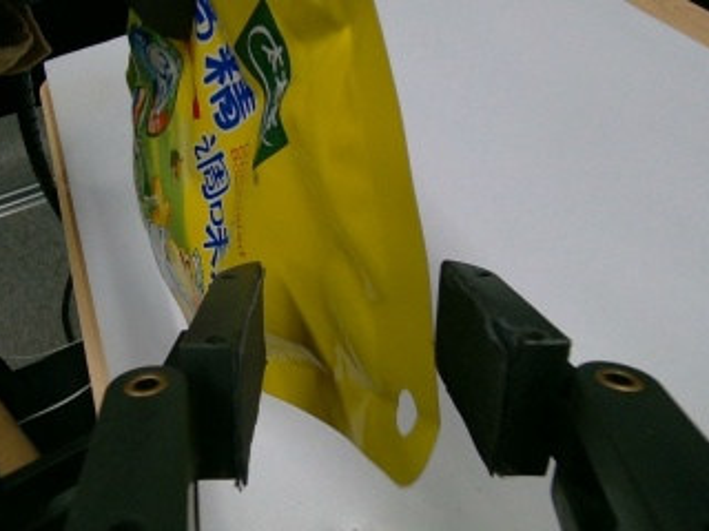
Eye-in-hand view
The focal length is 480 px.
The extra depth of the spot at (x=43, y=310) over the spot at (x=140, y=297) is 75 cm.
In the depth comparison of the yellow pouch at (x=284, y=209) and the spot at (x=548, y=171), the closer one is the yellow pouch at (x=284, y=209).
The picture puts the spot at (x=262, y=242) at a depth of 12 cm.
